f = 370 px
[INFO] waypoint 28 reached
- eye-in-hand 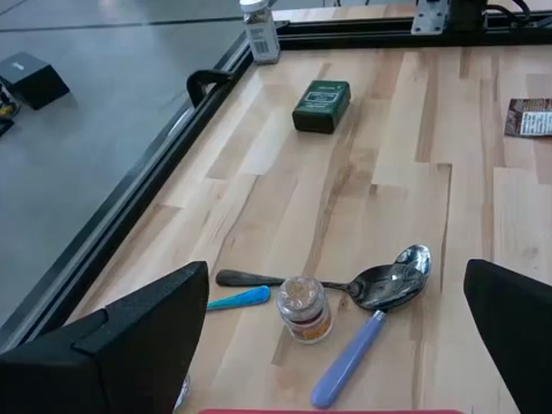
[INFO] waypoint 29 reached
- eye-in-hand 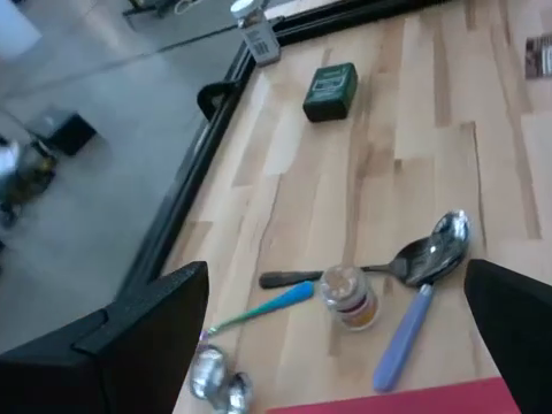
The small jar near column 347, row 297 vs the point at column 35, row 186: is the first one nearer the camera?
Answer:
Yes
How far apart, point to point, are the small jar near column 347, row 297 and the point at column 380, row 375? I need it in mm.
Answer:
Approximately 67 millimetres
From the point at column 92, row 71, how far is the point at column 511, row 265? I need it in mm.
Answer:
Approximately 4480 millimetres
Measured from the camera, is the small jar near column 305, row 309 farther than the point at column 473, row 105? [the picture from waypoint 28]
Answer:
No
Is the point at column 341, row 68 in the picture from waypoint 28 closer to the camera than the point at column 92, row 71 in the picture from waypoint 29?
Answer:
Yes
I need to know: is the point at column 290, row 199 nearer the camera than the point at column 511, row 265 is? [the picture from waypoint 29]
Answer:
No
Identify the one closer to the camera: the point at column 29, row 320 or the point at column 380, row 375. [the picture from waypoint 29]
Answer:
The point at column 380, row 375
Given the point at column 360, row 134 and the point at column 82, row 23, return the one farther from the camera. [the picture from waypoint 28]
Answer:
The point at column 82, row 23
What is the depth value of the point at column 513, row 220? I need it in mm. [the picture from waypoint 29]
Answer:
Approximately 312 millimetres
